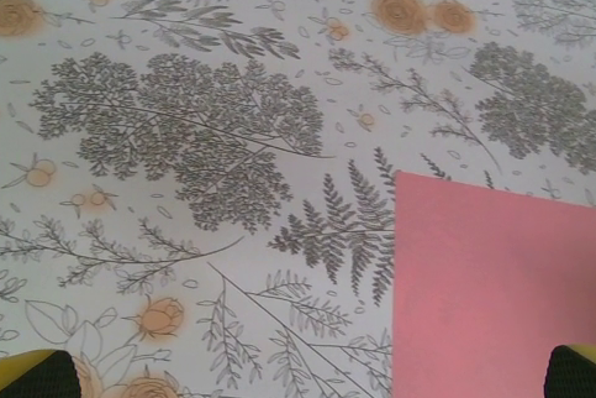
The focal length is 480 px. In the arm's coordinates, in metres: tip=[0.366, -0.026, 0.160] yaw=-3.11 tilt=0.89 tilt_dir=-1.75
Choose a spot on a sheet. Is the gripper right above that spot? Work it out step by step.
Sheet: at (520, 328)
Spot straight below the gripper: (232, 388)
Error right in the picture ≈ 0.159 m
Error up in the picture ≈ 0.031 m
Picture right, in the arm's axes = (cos(yaw), sin(yaw)) = (cos(-3.11), sin(-3.11)) = (-1.000, -0.032)
Picture up, in the arm's axes = (-sin(yaw), cos(yaw)) = (0.032, -1.000)
Move = error right × picture right + error up × picture up = 0.159 × (-1.000, -0.032) + 0.031 × (0.032, -1.000) = (-0.158, -0.036) m
New position = tip + move = (0.366, -0.026) + (-0.158, -0.036) = (0.208, -0.062) m
Length of the move = √((-0.158)² + (-0.036)²) = 0.162 m
Lined up (within 0.02 m)? 0.162 ≥ 0.02, so no
